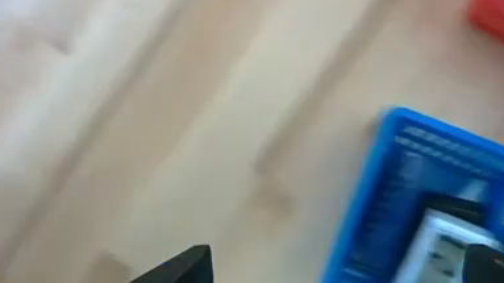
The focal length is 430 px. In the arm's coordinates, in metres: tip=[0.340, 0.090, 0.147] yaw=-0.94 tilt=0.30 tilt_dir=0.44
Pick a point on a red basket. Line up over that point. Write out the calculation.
Red basket: pixel (499, 16)
Spot straight below the gripper: (304, 204)
Error right in the image ~ 0.108 m
Error up in the image ~ 0.108 m
Image right, in the arm's axes = (cos(yaw), sin(yaw)) = (cos(-0.94), sin(-0.94)) = (0.590, -0.808)
Image up, in the arm's axes = (-sin(yaw), cos(yaw)) = (0.808, 0.590)
Move = error right * image right + error up * image up = 0.108 * (0.590, -0.808) + 0.108 * (0.808, 0.590) = (0.151, -0.024) m
New position = tip + move = (0.340, 0.090) + (0.151, -0.024) = (0.491, 0.066) m
Distance to move = sqrt(0.151**2 + (-0.024)**2) = 0.153 m
Lined up already (within 0.02 m)? 0.153 >= 0.02, so no
